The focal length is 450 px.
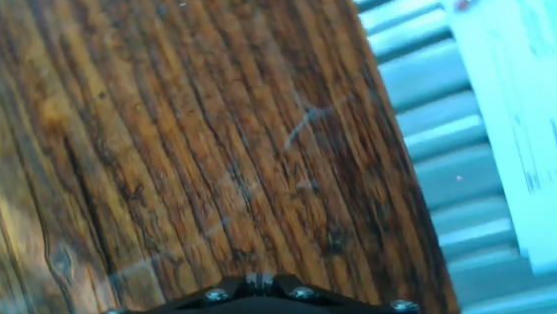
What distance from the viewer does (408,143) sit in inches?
13.27

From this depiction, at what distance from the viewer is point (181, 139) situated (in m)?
0.367

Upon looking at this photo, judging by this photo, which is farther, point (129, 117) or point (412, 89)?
point (129, 117)

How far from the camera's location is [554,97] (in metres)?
0.312

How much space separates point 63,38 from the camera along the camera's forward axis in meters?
0.372

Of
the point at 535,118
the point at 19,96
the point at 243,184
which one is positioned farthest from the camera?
the point at 19,96

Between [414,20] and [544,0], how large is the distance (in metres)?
0.083

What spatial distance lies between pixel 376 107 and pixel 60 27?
0.872 ft

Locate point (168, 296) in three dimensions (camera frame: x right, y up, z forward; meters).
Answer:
(-0.096, -0.121, 0.391)

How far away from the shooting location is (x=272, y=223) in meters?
0.365

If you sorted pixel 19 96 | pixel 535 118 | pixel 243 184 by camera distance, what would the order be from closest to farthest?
pixel 535 118 < pixel 243 184 < pixel 19 96

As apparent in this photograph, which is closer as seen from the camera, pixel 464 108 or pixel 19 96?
pixel 464 108

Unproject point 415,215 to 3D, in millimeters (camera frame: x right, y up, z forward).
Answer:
(103, -44, 343)

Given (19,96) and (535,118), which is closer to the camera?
(535,118)

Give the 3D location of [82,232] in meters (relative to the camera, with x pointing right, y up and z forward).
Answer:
(-0.175, -0.067, 0.398)

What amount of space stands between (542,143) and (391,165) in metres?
0.102

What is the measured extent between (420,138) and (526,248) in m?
0.110

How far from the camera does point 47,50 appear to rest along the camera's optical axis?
376mm

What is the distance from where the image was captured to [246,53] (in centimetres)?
34.7

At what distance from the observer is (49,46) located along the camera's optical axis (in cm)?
37.5

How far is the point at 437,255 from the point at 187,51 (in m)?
0.249

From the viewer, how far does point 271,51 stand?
34.3cm

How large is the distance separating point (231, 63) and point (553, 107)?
231 mm
